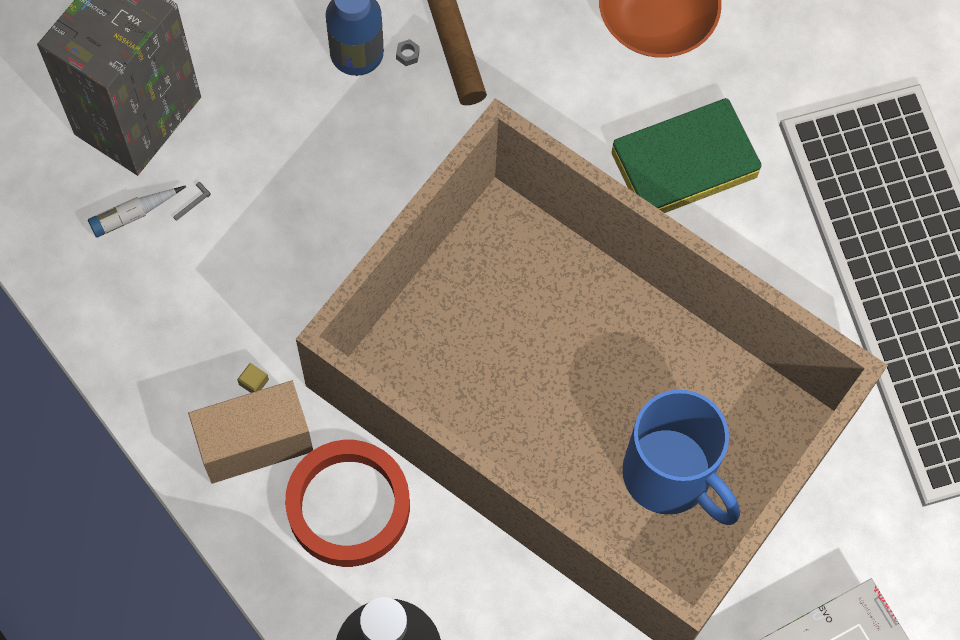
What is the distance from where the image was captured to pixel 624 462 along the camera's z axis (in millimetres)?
1602

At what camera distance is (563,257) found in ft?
5.517

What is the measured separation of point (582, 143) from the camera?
1.721 metres

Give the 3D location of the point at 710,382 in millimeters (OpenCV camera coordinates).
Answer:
(193, 52, 1646)

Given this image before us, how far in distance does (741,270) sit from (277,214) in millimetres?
408

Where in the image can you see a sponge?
[687,157]

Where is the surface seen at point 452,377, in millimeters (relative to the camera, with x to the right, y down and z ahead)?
(-23, 48, 1644)

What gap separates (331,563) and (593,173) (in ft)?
1.239

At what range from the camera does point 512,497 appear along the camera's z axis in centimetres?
149.2

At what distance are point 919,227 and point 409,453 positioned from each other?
1.570 ft

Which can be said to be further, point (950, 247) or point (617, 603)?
point (950, 247)

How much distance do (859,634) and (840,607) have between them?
25 mm

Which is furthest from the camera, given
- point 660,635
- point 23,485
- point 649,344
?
point 23,485

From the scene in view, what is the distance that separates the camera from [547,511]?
148.6cm

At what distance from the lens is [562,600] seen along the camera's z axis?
1585 millimetres

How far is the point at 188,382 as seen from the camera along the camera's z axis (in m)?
1.641

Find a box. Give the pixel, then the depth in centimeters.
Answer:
[122,75], 155.7 centimeters

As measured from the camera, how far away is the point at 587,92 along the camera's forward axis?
173.8 centimetres

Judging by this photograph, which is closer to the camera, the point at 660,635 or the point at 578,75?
the point at 660,635
